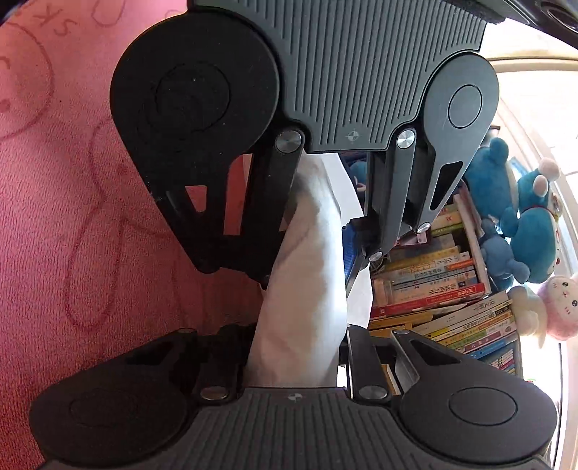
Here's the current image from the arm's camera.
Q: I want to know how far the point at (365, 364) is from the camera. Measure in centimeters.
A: 6.9 cm
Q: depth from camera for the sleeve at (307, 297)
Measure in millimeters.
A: 82 mm
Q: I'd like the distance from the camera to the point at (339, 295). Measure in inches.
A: 3.4 in
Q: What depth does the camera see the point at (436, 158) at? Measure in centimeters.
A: 7.6 cm
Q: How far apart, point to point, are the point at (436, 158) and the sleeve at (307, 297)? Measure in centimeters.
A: 6.2 cm
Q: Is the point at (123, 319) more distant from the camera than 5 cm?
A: yep
